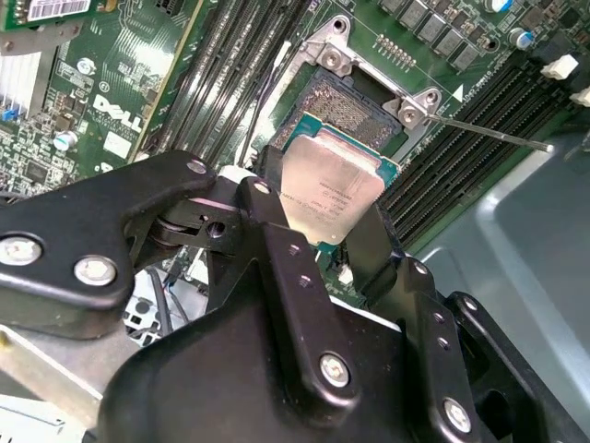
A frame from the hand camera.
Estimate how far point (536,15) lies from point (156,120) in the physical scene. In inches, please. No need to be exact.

7 inches

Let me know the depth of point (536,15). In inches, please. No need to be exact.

6 inches

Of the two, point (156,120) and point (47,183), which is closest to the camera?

Point (156,120)

